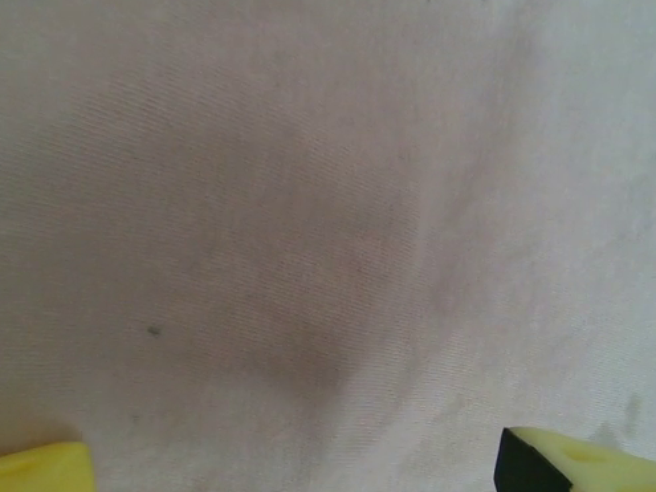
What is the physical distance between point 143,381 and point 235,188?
0.042 metres

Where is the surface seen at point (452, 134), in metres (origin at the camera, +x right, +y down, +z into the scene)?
(0.027, -0.024, 0.118)

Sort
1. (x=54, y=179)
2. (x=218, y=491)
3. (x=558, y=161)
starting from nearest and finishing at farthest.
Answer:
(x=54, y=179)
(x=218, y=491)
(x=558, y=161)

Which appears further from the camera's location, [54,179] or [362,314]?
[362,314]

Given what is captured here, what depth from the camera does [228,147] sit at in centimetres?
10.0

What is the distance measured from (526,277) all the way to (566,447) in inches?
2.17

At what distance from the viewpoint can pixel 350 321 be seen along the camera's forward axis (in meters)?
0.115

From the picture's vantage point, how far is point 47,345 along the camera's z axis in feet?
0.302

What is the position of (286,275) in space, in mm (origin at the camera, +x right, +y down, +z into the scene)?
(-9, 6, 108)

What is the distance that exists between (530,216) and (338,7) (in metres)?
0.066

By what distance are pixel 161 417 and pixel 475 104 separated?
9.5 cm

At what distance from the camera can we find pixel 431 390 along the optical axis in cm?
12.6

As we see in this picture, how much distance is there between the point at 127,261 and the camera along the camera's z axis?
96mm

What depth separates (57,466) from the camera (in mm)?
78

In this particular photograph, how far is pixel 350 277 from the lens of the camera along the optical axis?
113 millimetres

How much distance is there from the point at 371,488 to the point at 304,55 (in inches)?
3.89

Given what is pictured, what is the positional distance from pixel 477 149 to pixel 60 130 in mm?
87

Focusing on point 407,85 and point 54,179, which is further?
point 407,85

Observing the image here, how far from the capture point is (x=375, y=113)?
0.361 ft

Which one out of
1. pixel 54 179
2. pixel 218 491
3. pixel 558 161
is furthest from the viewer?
pixel 558 161

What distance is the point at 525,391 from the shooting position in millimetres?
137

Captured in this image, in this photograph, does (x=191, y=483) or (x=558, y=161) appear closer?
(x=191, y=483)

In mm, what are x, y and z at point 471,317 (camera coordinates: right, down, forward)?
(34, 17, 127)
